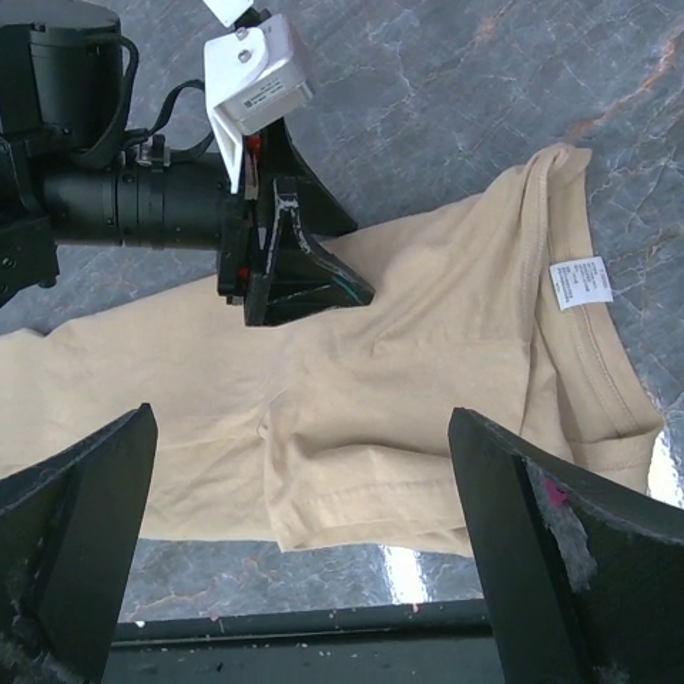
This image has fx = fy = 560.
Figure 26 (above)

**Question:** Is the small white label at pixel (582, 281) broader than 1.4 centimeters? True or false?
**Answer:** true

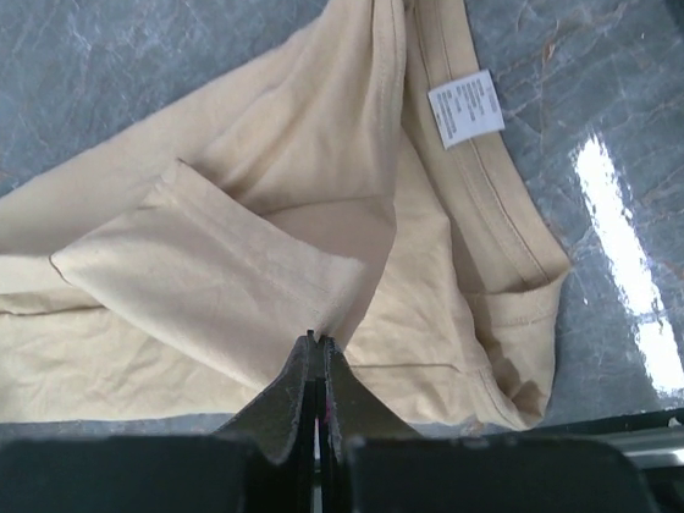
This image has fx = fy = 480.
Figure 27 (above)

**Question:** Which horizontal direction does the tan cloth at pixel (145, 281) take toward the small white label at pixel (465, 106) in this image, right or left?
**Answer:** right

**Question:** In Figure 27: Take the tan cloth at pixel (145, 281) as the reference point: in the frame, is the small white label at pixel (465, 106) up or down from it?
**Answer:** up

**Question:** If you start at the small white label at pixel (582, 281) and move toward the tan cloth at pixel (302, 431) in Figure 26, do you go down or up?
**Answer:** down

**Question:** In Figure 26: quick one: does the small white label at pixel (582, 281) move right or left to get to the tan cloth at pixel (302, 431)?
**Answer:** left

